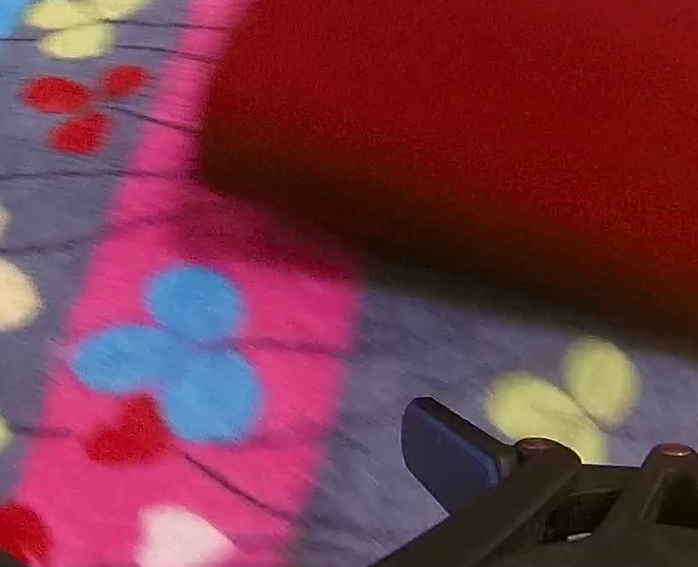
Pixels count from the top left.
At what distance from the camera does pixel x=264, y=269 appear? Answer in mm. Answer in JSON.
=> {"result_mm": 268}
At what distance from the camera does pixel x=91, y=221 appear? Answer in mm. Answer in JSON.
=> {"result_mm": 261}
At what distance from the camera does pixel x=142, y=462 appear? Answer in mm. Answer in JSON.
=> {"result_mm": 233}
